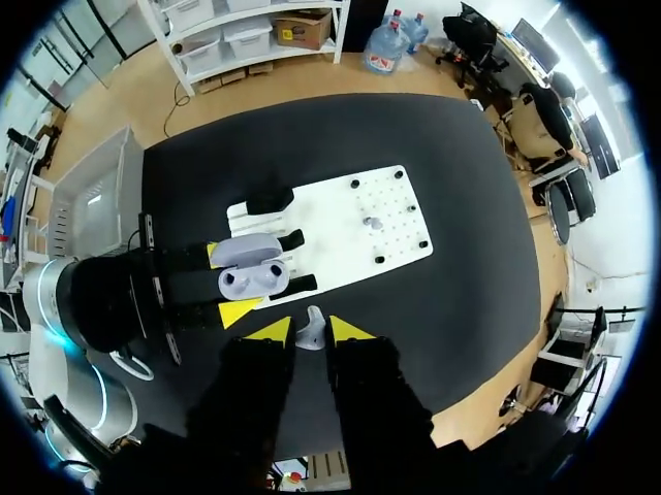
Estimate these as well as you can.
Along the camera's viewing axis, the earbud case at <252, 276> is 0.139m out.
Of the spot at <287, 73> and the spot at <263, 183>, the one farther from the camera is the spot at <287, 73>.
In this image, the depth of the spot at <410, 87> is roughly 1.292m.
